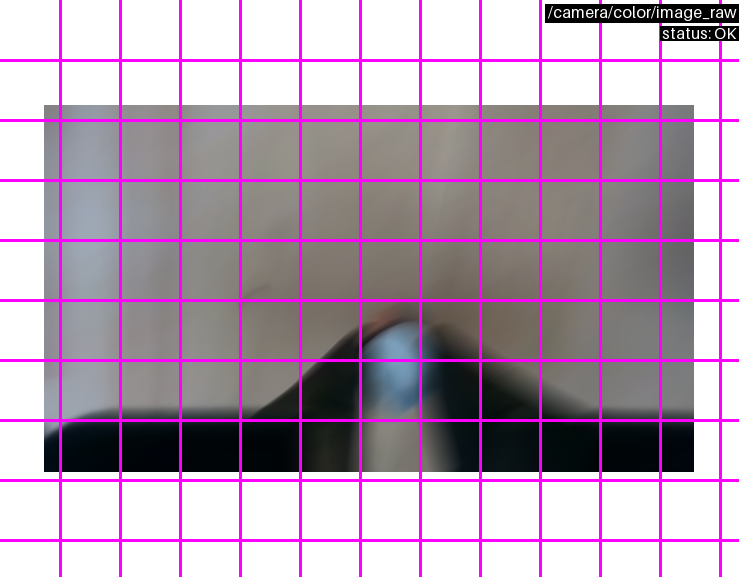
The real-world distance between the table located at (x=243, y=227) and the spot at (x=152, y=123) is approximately 48 millimetres.
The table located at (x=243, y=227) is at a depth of 121 millimetres.
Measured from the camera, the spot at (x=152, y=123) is 118 millimetres away.
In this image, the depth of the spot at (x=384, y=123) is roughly 112 millimetres.
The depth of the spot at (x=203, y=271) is 125 millimetres.
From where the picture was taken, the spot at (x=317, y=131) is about 114 millimetres away.
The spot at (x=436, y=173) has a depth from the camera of 113 millimetres.
